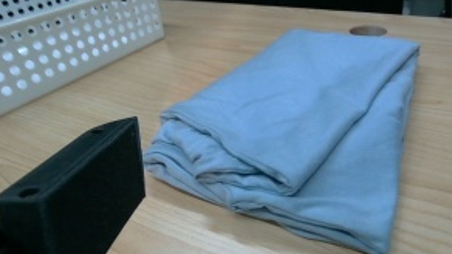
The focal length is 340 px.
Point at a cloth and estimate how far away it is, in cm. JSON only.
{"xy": [304, 123], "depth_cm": 22.7}
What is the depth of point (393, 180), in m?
0.199
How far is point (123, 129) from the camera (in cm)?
8.3
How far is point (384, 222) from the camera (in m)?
0.176
